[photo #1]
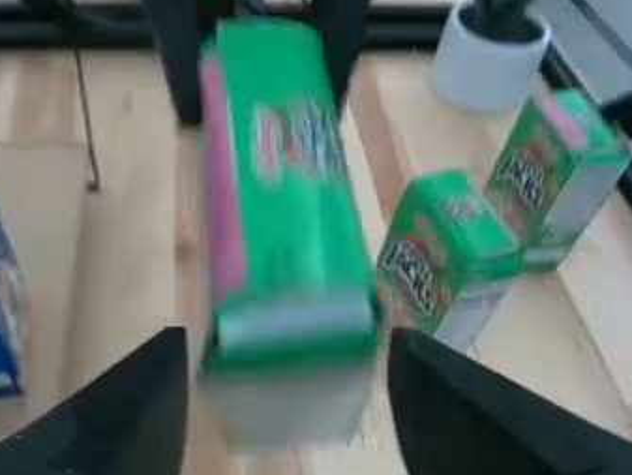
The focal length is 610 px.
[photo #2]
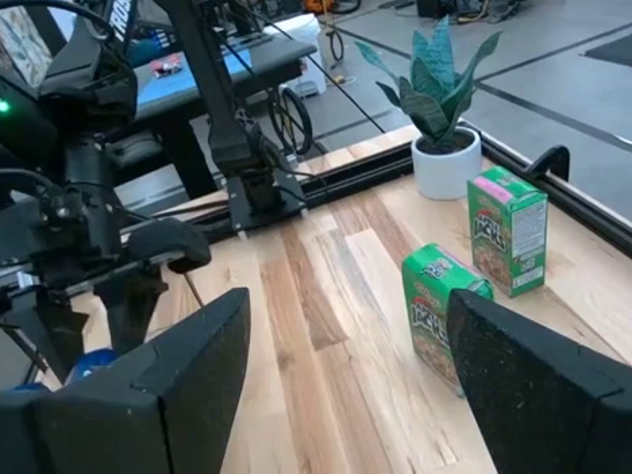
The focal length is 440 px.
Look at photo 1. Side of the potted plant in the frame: right.
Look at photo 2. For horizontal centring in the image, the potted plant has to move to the left.
